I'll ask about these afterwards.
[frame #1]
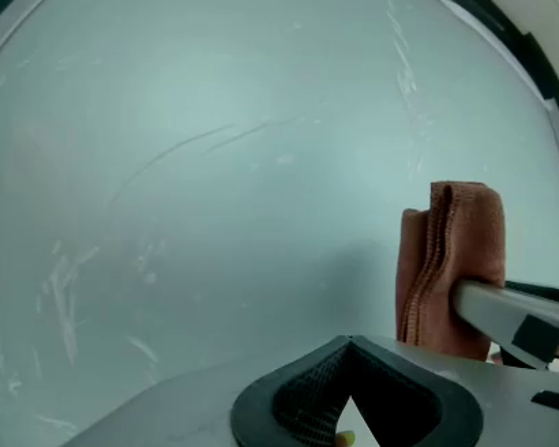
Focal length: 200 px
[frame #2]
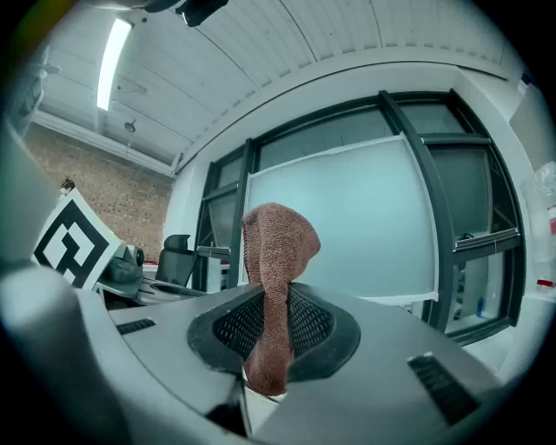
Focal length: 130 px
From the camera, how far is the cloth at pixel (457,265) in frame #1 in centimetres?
Somewhere near 9.4 centimetres.
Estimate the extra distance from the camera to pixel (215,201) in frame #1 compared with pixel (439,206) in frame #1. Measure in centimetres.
Roughly 7.1 centimetres farther from the camera.
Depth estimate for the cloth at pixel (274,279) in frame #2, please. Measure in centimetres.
9.3 centimetres or so.
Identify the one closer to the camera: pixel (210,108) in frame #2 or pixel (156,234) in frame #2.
It's pixel (210,108) in frame #2.
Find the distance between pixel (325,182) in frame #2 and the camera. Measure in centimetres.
Depth: 104.7 centimetres.
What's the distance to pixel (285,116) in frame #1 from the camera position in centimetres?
I'd estimate 18.6 centimetres.
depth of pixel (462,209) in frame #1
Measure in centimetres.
8.9 centimetres from the camera.
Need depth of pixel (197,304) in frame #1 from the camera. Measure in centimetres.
Depth: 15.6 centimetres.
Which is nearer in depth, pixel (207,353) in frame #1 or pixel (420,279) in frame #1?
Pixel (420,279) in frame #1 is the nearer one.
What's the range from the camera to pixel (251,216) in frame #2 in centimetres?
It's 12.4 centimetres away.
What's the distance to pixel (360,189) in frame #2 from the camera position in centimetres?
It's roughly 88.6 centimetres from the lens.
